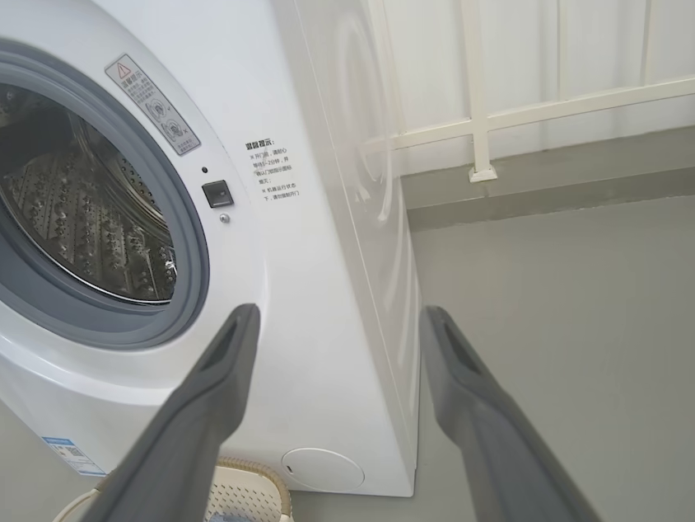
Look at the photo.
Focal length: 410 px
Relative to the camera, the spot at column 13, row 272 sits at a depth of 479 millimetres.
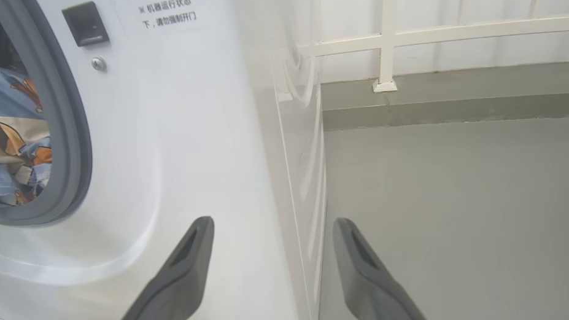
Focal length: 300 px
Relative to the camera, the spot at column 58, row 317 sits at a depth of 383 millimetres.
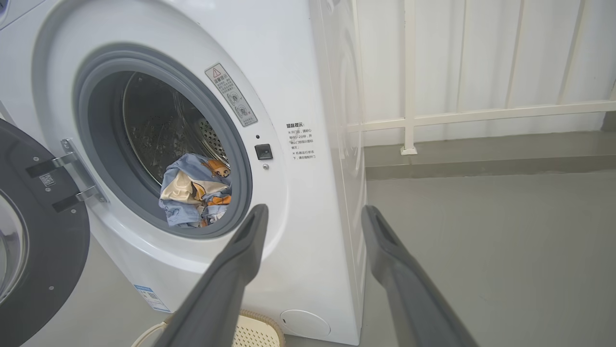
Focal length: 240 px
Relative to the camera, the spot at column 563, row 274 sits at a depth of 555 millimetres.
